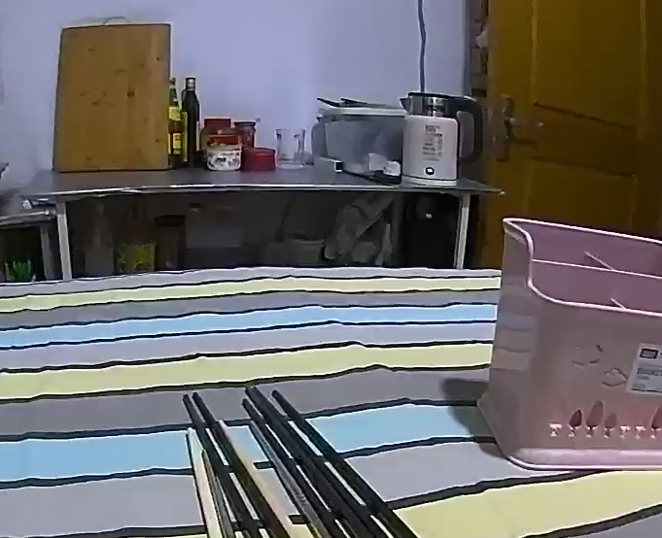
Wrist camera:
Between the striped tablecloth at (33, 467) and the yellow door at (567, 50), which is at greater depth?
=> That would be the yellow door.
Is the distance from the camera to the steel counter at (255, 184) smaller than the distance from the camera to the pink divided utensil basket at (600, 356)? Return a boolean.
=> False
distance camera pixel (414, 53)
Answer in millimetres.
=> I'd say 1898 mm.
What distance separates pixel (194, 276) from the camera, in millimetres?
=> I'd say 693 mm.
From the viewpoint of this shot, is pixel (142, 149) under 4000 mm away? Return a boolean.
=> True
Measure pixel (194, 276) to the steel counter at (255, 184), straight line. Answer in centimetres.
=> Roughly 71.0 cm.
